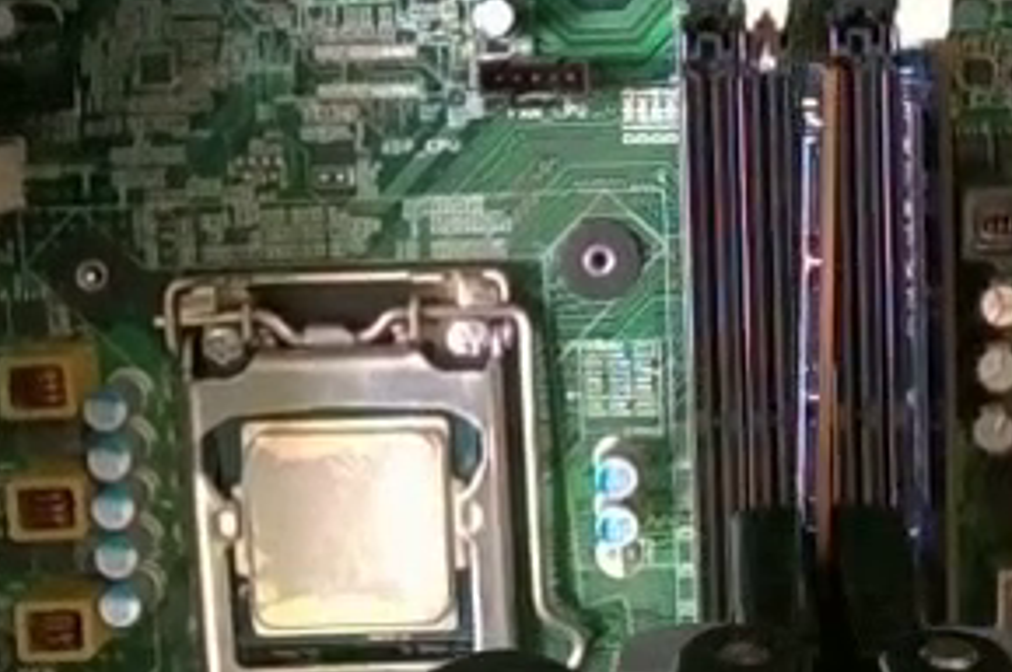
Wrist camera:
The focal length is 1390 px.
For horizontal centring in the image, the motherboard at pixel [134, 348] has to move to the right.
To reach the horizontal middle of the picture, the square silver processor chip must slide right.
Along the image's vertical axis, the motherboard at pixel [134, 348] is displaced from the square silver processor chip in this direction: up.
